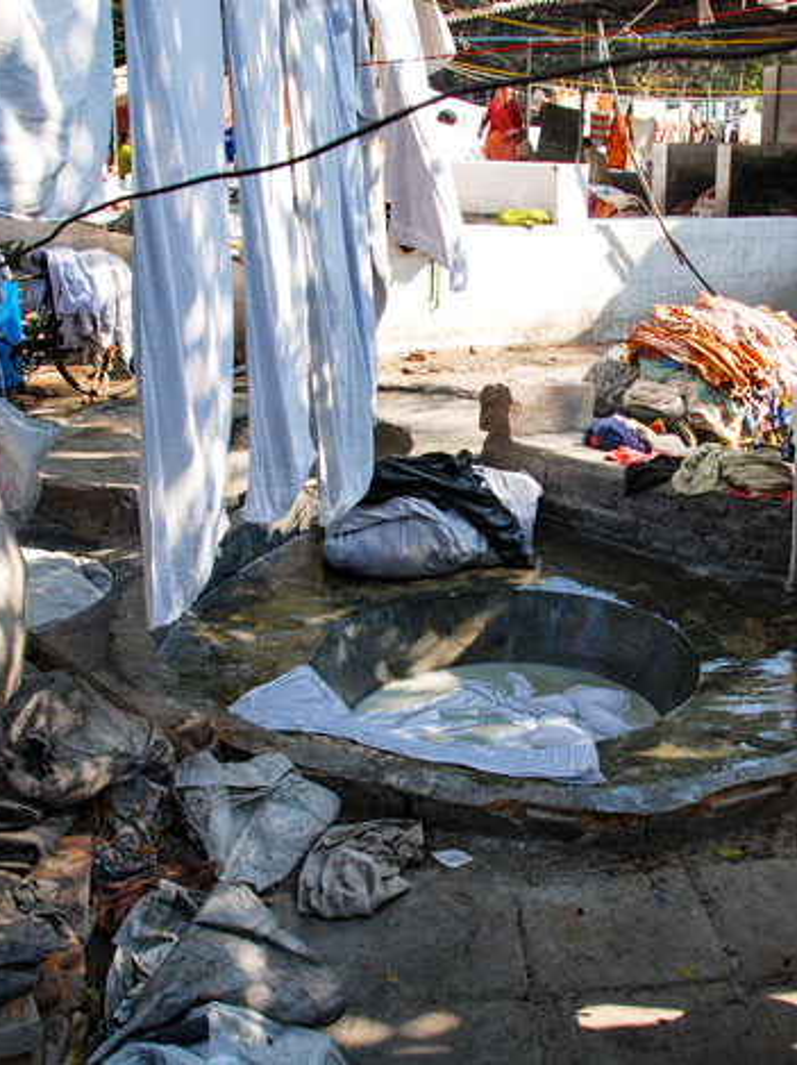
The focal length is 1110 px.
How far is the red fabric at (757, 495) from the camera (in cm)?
640.6
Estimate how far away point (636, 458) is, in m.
7.277
